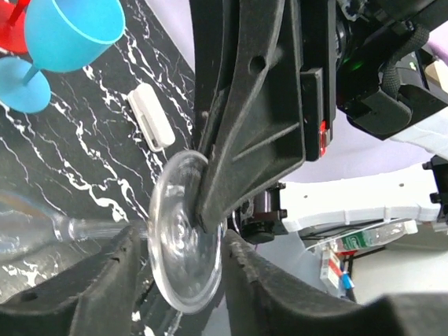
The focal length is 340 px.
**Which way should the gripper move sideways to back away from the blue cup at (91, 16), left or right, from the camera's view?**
right

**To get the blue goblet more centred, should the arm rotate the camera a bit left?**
yes

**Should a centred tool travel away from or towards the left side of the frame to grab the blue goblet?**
towards

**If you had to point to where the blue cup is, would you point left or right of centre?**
left

